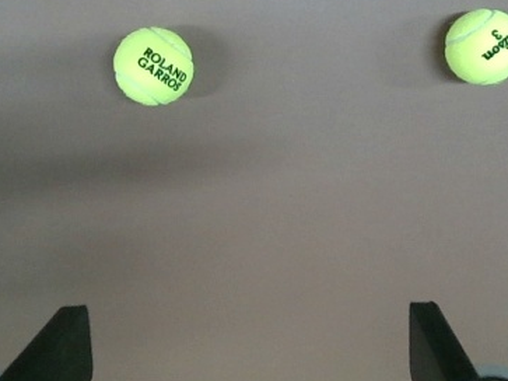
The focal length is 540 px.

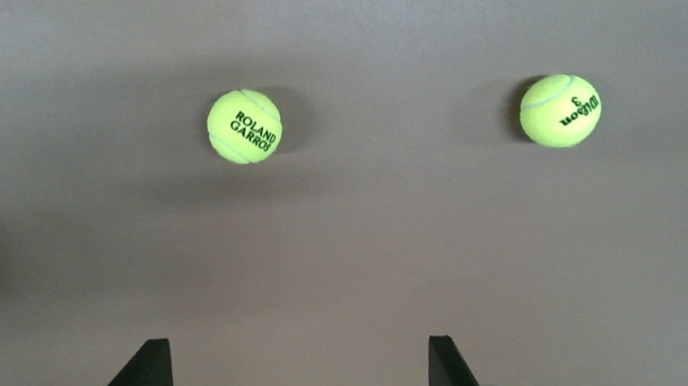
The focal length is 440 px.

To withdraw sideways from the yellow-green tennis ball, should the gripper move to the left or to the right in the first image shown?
left

